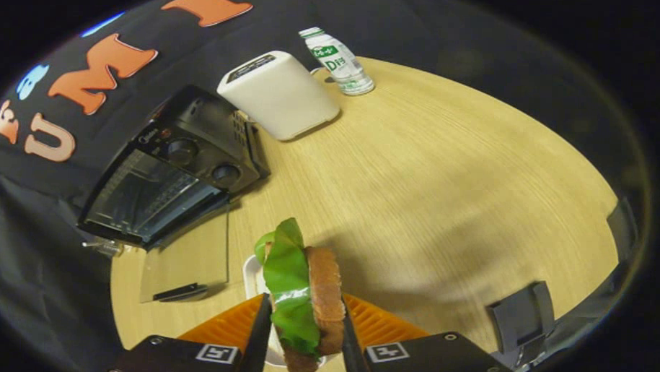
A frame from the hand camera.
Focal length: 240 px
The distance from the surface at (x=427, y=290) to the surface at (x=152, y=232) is 518 millimeters.
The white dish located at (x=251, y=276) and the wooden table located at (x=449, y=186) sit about 236 millimeters from each other.
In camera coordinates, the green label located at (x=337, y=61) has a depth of 356 millimeters.
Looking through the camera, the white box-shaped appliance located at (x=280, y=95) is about 313 millimeters away.
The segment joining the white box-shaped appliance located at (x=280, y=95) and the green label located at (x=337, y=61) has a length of 137 millimeters.
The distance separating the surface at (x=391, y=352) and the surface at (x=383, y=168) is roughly 235 millimeters.
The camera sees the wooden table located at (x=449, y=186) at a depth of 227 millimeters.
